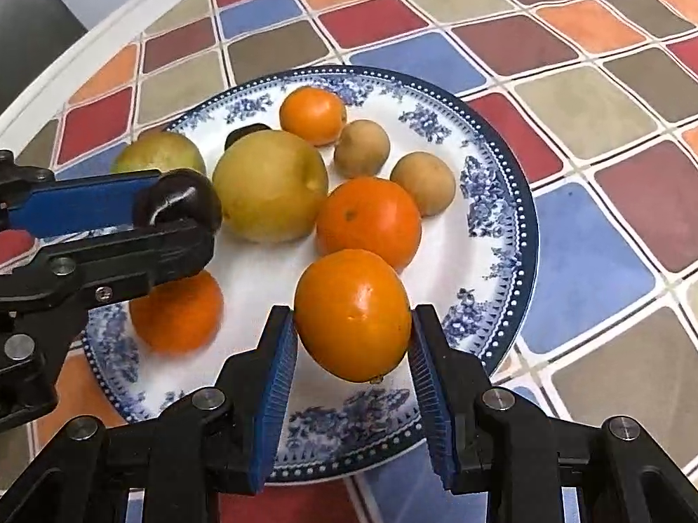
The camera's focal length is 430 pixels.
Does the blue-and-white plate near (471,268) appear somewhere other than left of the photo's centre? yes
Seen from the camera, which direction should I sweep my arm to get from the orange near (351,299) over to the tangerine near (175,318): left or right? left
If this photo were mirrored horizontally, which would appear on the right, the tangerine near (175,318) or the orange near (351,299)? the tangerine
